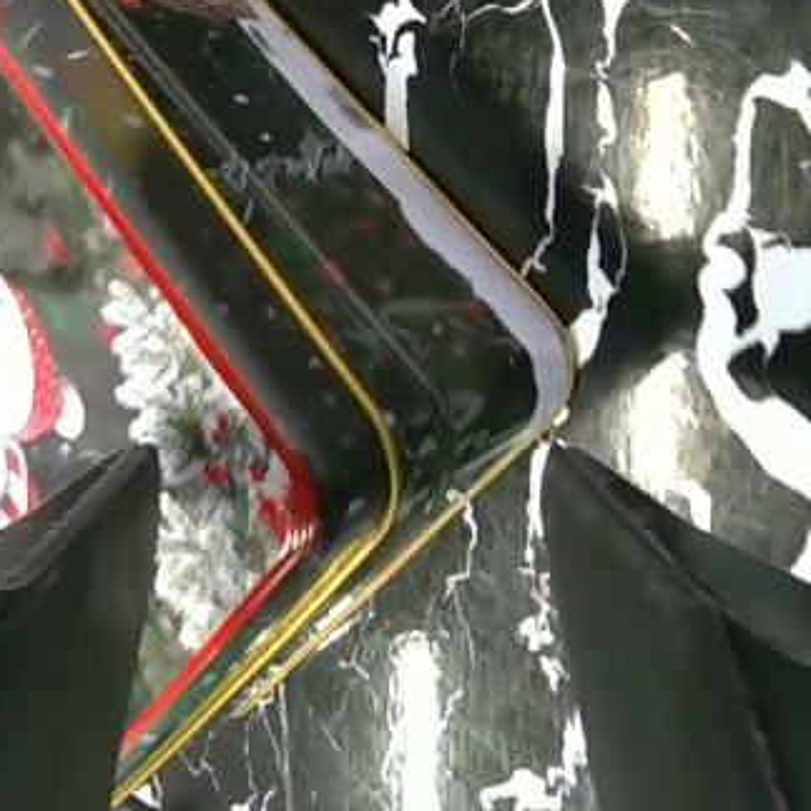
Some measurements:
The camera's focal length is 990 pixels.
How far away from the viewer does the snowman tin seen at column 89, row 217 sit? approx. 15.2 cm
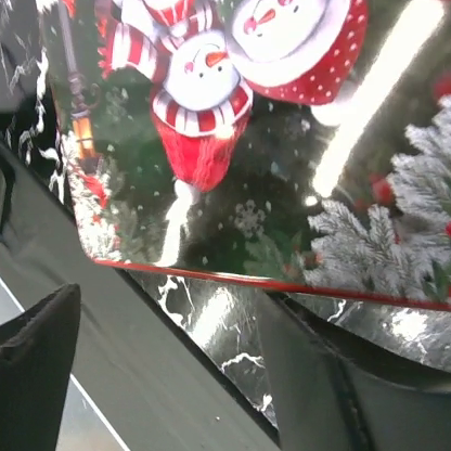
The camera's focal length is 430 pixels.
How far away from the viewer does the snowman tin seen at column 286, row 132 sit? approx. 11.2 cm
